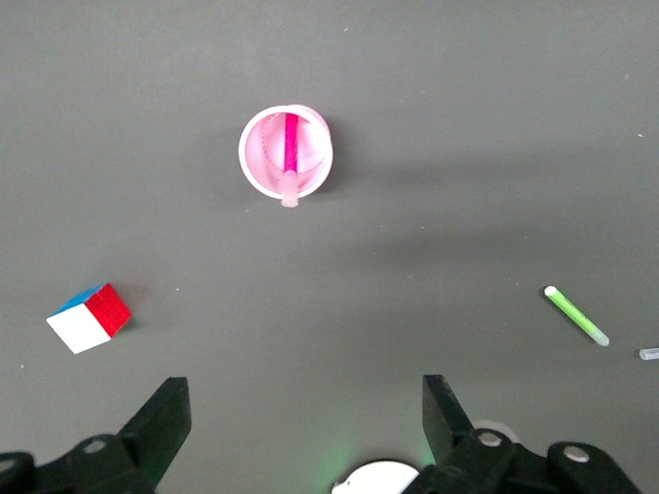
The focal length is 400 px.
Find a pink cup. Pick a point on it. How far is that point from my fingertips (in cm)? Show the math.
Where the fingertips would meet: at (307, 402), depth ≈ 16.4 cm
Pink cup: at (266, 139), depth ≈ 46.9 cm
Forward = object depth − fingertip depth = 46.9 − 16.4 = 30.5 cm
Right of the fingertips ≈ -6.8 cm
Down from the fingertips ≈ -19.4 cm
Straight-line distance = √(forward² + right² + down²) = √(30.5² + (-6.8)² + (-19.4)²) = 36.8 cm
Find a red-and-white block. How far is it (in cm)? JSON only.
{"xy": [88, 321], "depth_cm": 50.9}
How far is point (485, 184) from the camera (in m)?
0.493
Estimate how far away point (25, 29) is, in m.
0.435
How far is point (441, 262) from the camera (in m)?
0.534
